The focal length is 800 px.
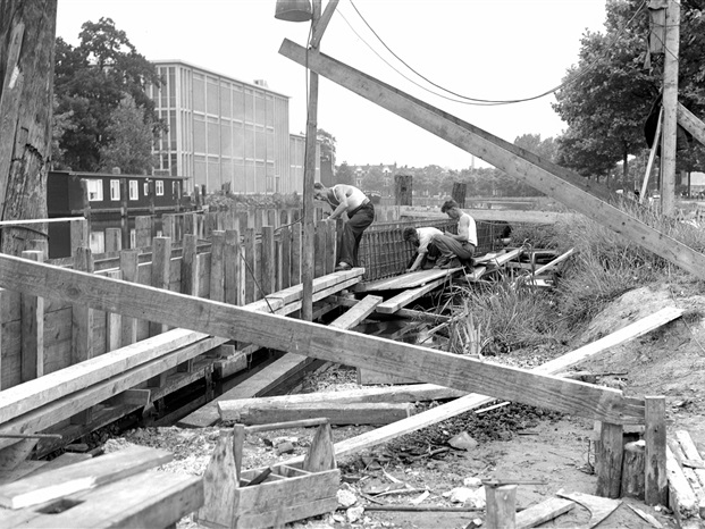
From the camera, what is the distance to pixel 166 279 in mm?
7331

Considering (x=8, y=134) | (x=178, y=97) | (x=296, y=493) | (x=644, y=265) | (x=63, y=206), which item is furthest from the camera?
(x=178, y=97)

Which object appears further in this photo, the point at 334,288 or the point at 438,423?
the point at 334,288

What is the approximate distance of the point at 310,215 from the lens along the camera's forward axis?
8810mm

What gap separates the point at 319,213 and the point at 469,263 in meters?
3.02

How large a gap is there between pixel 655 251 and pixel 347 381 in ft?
11.2

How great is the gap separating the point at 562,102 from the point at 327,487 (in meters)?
32.5

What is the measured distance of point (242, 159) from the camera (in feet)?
215

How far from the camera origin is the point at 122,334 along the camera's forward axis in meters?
6.68

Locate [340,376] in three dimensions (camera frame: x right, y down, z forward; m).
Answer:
(-0.14, 1.28, 9.09)

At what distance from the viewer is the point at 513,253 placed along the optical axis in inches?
694

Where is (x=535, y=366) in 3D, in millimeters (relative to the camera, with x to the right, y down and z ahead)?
(1886, 1049, 8220)

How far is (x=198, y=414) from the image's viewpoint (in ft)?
22.1

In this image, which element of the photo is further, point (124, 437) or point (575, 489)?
point (124, 437)

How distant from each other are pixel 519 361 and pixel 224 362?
3119 mm

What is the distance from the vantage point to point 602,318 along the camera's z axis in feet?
29.4

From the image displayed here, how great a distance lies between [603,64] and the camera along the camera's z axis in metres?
25.9

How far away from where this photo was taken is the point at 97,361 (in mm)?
5909

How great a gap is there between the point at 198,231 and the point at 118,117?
118 ft

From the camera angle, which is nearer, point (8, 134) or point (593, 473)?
point (593, 473)

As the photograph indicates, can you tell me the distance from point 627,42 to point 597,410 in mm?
22965

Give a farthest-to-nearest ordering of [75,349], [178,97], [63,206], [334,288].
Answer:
[178,97] > [63,206] > [334,288] > [75,349]

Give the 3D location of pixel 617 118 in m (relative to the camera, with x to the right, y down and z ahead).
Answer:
(9.60, -5.30, 28.94)
